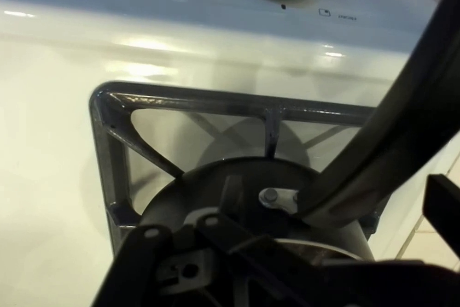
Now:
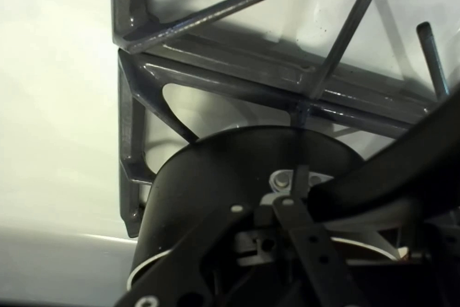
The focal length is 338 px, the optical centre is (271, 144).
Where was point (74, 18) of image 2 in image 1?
[93, 271]
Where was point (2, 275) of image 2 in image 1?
out of view
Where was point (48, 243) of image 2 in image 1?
out of view
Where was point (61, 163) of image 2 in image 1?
out of view
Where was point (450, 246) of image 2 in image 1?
on the gripper
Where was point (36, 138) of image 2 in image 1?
out of view
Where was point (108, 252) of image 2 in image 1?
out of view
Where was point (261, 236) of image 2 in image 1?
on the gripper
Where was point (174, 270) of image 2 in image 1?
on the gripper
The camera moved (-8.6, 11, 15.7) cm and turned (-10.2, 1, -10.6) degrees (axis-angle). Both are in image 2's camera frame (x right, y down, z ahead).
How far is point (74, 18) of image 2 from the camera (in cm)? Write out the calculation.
Match in image 1: (93, 271)
Lens distortion: small
Without the rotation = (93, 271) rotated by (10.2, -1, 10.6) degrees = (78, 174)
Parallax in y = 174 − 18 = 156 px
Pixels from centre = 174 − 144 = 30 px
Depth = (focal length × move down − pixels from centre × move ahead) / parallax = (338 × 11 − 30 × 15.7) / 156 = (3718 − 471) / 156 = 3247 / 156 = 20.8 cm
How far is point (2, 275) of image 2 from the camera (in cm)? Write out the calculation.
Match in image 1: out of view, so can't triangulate
Depth by eye ≈ 42.1 cm
